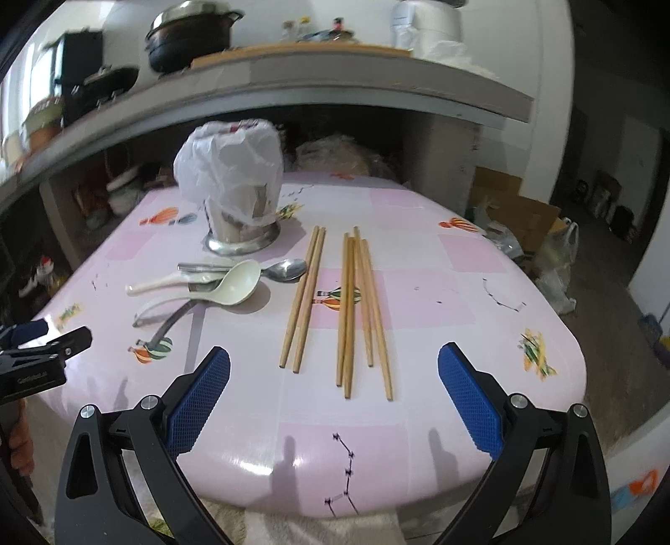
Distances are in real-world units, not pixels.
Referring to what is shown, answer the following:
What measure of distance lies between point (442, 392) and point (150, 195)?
2.308ft

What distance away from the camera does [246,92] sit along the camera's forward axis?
0.405 meters

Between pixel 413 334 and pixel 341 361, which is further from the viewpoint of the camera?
pixel 413 334

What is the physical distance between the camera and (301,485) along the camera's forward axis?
0.444ft

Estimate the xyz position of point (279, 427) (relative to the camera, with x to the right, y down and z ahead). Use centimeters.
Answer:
(-4.1, 11.5, 17.0)

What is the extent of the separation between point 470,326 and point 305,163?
0.561 m

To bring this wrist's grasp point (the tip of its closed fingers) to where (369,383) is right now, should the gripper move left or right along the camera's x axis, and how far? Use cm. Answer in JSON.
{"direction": "right", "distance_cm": 3.1}

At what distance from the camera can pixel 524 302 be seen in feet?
0.889

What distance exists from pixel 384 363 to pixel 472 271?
0.204 metres

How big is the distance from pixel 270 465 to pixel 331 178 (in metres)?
0.558

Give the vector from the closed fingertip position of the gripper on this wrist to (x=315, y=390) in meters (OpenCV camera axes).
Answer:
(-0.015, 0.057, 0.068)

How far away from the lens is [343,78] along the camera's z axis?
0.369 meters

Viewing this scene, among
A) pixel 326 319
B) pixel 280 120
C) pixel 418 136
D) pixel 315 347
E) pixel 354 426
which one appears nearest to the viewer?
pixel 354 426

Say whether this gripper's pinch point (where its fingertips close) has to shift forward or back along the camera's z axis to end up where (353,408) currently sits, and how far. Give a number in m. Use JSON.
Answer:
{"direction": "forward", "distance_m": 0.055}

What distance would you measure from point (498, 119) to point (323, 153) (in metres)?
0.448

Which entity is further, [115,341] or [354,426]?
[115,341]

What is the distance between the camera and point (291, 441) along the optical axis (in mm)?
161

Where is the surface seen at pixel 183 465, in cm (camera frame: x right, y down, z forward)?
(-11.4, 14.5, 13.3)

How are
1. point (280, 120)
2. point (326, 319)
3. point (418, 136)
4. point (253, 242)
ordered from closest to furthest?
point (326, 319) → point (253, 242) → point (418, 136) → point (280, 120)

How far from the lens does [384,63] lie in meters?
0.347

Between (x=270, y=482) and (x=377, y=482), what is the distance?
0.075 m

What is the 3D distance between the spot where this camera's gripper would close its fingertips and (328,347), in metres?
0.107

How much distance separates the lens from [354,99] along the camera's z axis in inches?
16.98

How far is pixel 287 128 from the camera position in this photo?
83.0 centimetres

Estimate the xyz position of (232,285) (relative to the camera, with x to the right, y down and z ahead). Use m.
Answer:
(-0.114, 0.010, 0.278)

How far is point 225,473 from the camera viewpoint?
136 mm

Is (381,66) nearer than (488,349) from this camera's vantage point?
No
